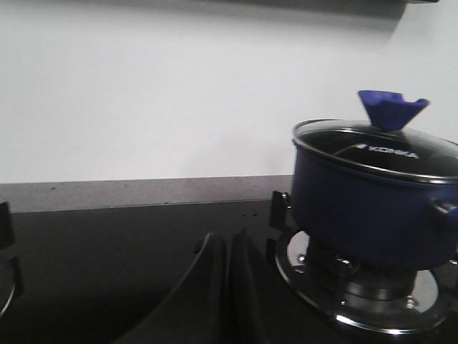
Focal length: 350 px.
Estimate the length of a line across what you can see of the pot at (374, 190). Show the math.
Actual size ~ 16.2 cm
Edge pixels: (374, 91), (374, 265)
Size in the image = 265 - 91 = 174 px
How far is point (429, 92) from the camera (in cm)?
64.0
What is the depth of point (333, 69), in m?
0.578
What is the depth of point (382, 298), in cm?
32.5
